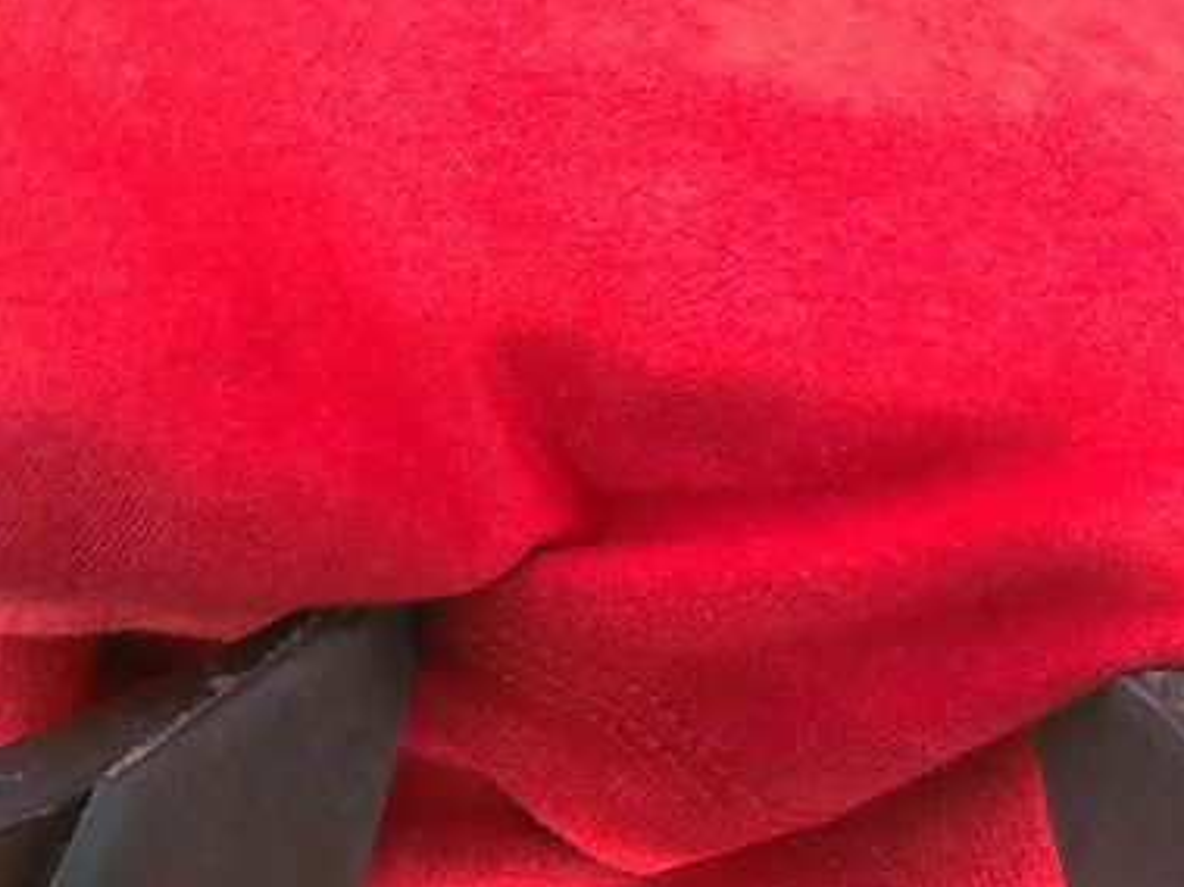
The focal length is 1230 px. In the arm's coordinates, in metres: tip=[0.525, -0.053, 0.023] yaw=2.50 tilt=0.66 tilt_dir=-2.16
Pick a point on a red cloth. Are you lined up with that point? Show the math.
Red cloth: at (888, 220)
Where the gripper would land if lowered vertically: (707, 597)
Gap right in the image ≈ 0.019 m
Gap up in the image ≈ 0.046 m
Image right, in the arm's axes = (cos(yaw), sin(yaw)) = (cos(2.50), sin(2.50)) = (-0.801, 0.598)
Image up, in the arm's axes = (-sin(yaw), cos(yaw)) = (-0.598, -0.801)
Move = gap right × image right + gap up × image up = 0.019 × (-0.801, 0.598) + 0.046 × (-0.598, -0.801) = (-0.043, -0.025) m
Target = tip + move = (0.525, -0.053) + (-0.043, -0.025) = (0.482, -0.078) m
Length of the move = √((-0.043)² + (-0.025)²) = 0.050 m
Lined up (within 0.02 m)? 0.050 ≥ 0.02, so no
